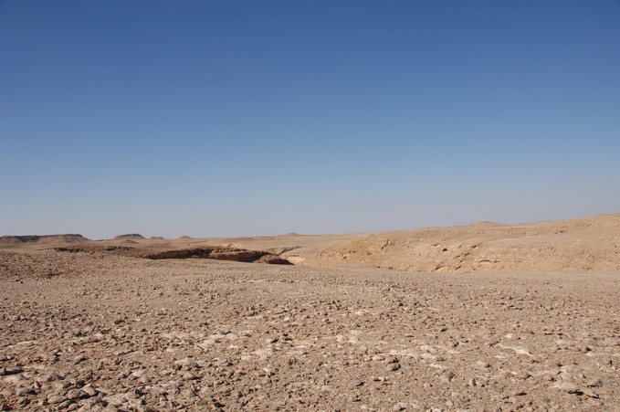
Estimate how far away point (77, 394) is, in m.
4.066
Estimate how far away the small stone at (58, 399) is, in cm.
396.9
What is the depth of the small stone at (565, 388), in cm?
410.9
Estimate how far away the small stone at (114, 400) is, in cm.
400.6
